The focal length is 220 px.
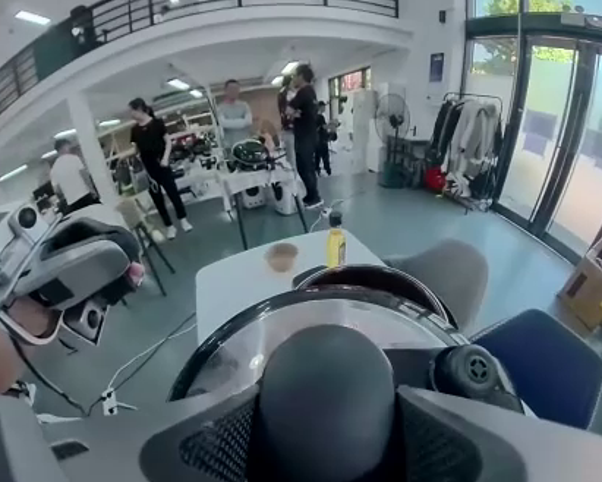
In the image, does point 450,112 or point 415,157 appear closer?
point 450,112

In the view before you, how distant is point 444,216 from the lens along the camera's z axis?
326.6 cm

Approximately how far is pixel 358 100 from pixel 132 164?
17.348 ft

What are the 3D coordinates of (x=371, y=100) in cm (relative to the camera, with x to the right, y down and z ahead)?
(172.7, -372.3, 528.3)

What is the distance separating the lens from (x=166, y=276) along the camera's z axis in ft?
8.429

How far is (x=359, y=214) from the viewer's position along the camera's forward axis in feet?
11.532

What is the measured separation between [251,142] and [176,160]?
3017 mm

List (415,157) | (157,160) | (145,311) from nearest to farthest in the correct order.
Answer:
(145,311)
(157,160)
(415,157)

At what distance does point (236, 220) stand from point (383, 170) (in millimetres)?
3605

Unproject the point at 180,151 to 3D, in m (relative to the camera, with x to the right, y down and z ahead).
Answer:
(-2.599, -1.991, 4.545)

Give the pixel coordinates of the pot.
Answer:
[361,277]

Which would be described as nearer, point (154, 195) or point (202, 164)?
point (154, 195)

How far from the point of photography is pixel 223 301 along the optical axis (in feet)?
2.530

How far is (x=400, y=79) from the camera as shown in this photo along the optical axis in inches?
178.38

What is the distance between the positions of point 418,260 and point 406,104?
5.083 meters

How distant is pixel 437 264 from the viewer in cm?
95.4

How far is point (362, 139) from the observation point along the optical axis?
19.305ft

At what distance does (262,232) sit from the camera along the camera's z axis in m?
3.200
